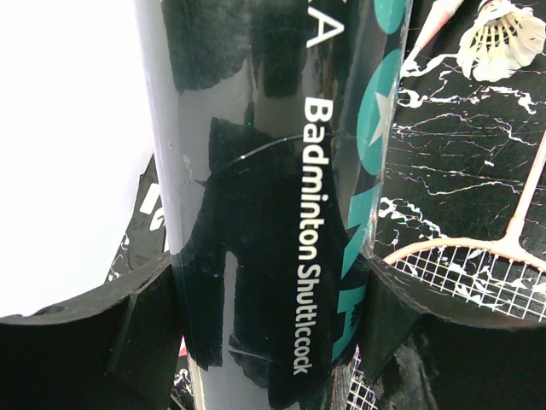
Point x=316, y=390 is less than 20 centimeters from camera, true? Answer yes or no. yes
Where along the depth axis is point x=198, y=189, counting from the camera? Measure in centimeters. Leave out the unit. 8.1
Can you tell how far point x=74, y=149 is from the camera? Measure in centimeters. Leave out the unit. 59.5
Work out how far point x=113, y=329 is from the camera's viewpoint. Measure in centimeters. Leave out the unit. 7.7
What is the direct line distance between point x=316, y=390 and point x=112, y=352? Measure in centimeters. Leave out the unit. 6.4
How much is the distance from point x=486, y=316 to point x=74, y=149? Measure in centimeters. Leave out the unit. 67.6
